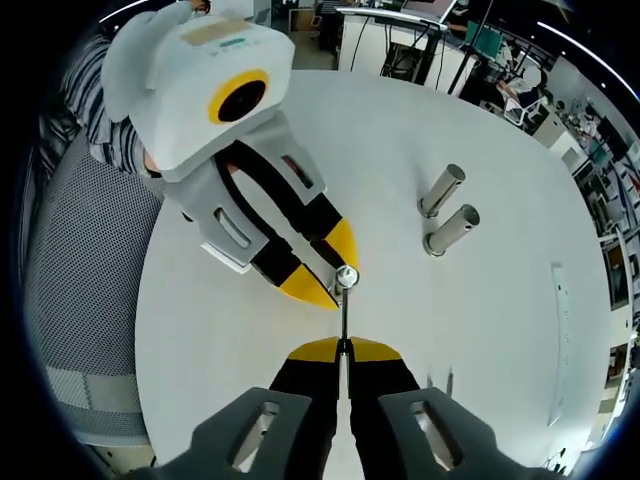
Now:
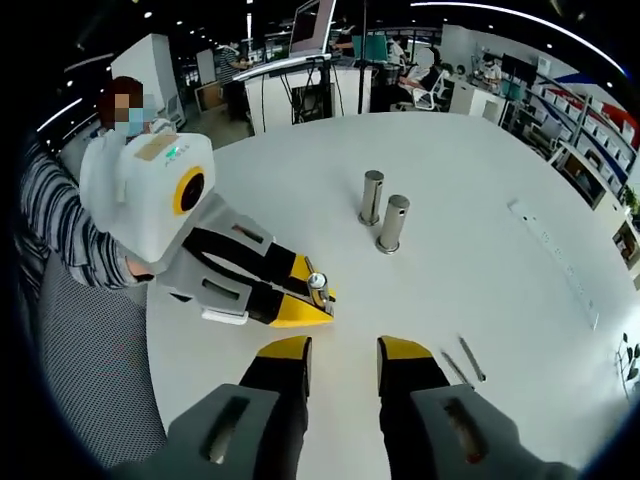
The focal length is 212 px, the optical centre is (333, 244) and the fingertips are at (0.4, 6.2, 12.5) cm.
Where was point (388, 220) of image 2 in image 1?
[449, 225]
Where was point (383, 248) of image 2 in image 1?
[429, 248]
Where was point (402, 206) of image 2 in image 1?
[471, 221]
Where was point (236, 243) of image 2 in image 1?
[280, 177]
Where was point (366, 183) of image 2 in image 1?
[443, 175]
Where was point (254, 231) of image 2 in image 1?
[306, 171]
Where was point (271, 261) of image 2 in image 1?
[311, 213]
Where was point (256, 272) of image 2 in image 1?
[290, 219]
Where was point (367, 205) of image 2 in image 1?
[433, 196]
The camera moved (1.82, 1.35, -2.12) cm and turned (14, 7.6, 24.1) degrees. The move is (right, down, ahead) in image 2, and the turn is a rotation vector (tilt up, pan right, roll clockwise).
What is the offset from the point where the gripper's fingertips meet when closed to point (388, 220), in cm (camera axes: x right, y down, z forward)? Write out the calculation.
In image 1: (449, 225)
Lens distortion: too large to triangulate
Estimated depth ≈ 19.3 cm
Right of the camera ≈ 5.2 cm
Down from the camera ≈ -2.3 cm
From the fingertips = (right, down, depth) - fingertips = (5.2, -2.3, 19.3) - (0.4, 6.2, 12.5) = (4.8, -8.5, 6.8) cm
Would closing now pinch that exact spot? no
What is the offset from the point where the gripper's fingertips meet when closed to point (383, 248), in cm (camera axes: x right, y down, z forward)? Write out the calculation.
In image 1: (429, 248)
Lens distortion: too large to triangulate
Estimated depth ≈ 22.1 cm
Right of the camera = (x - centre x) · depth / focal length = (383 - 333) · 22.1 / 212 = 5.2 cm
Down from the camera = (y - centre y) · depth / focal length = (248 - 244) · 22.1 / 212 = 0.4 cm
From the fingertips = (right, down, depth) - fingertips = (5.2, 0.4, 22.1) - (0.4, 6.2, 12.5) = (4.8, -5.8, 9.6) cm
Would closing now pinch that exact spot? no
